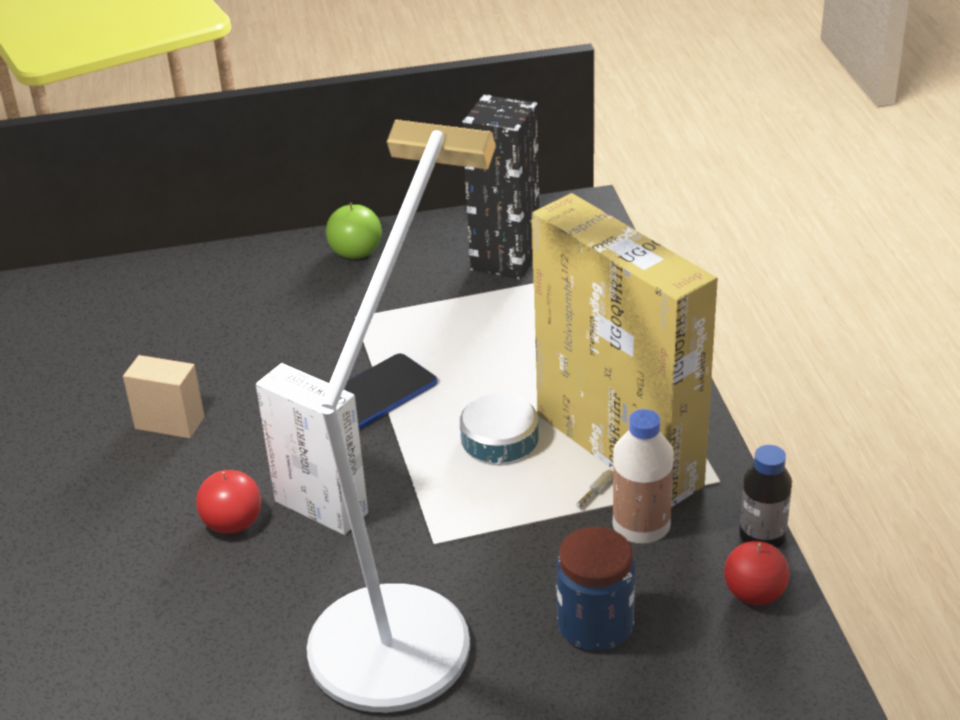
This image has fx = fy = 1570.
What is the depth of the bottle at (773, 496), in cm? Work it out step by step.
Actual span ≈ 4.5 cm
Edge pixels: (743, 493), (790, 498)
Span in pixels = √((790 − 743)² + (498 − 493)²) = 47 px
Depth = focal length × actual span / span in pixels = 1570 × 4.5 / 47 = 150.3 cm
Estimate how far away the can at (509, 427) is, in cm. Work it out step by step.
Actual span ≈ 8.2 cm
Edge pixels: (460, 430), (537, 426)
Span in pixels = √((537 − 460)² + (430 − 426)²) = 77 px
Depth = focal length × actual span / span in pixels = 1570 × 8.2 / 77 = 167.2 cm
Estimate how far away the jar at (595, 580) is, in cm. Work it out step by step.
Actual span ≈ 11.4 cm
Edge pixels: (595, 527), (595, 649)
Span in pixels = 649 − 527 = 122 px
Depth = focal length × actual span / span in pixels = 1570 × 11.4 / 122 = 146.7 cm
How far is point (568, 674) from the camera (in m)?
1.449
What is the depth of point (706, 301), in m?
1.483
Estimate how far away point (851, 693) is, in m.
1.418
